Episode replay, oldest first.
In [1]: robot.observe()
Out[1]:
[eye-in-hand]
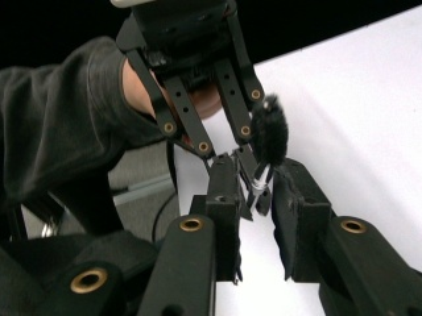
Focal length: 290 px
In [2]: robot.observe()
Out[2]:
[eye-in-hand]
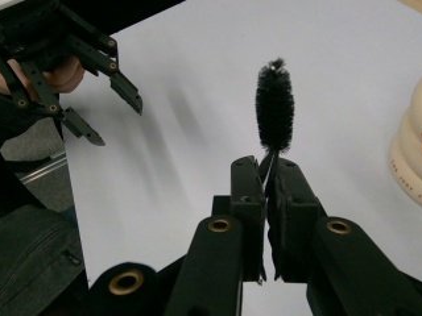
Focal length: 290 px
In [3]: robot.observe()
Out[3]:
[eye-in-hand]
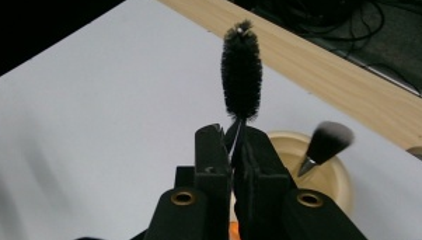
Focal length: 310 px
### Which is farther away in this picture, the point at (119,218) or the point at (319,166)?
the point at (119,218)

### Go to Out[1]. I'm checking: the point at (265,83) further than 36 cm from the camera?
yes

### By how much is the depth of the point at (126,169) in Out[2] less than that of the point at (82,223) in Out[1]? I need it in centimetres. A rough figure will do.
14 cm

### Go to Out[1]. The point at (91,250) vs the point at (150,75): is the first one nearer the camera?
no

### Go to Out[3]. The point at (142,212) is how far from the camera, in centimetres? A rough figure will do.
34 cm

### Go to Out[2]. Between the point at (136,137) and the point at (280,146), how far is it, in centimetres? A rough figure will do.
31 cm

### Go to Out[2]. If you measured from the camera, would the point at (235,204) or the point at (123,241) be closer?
the point at (235,204)

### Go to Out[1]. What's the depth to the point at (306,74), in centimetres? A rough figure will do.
44 cm

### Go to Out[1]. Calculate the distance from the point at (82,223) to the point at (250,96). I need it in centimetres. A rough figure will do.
42 cm

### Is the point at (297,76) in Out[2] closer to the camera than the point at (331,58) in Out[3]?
yes

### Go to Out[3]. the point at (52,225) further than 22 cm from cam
yes

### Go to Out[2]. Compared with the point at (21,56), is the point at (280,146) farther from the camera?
no

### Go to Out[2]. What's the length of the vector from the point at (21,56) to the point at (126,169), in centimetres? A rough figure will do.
15 cm

